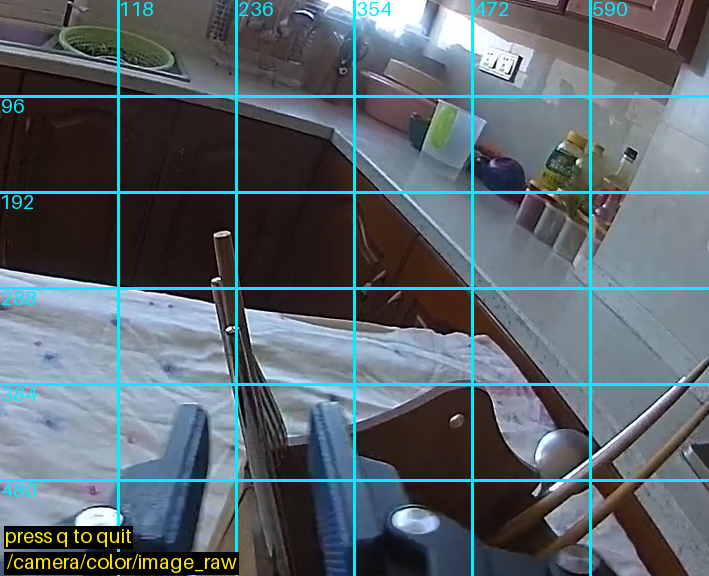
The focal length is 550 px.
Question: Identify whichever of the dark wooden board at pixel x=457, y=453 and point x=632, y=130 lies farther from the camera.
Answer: point x=632, y=130

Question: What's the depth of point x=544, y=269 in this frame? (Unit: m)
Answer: 0.927 m

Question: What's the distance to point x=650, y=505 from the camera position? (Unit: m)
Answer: 0.466 m

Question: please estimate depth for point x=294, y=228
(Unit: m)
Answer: 1.357 m

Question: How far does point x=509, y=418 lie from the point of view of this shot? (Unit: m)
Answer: 0.562 m

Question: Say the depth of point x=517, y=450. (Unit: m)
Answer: 0.516 m

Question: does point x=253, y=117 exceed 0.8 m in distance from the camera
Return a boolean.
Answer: true

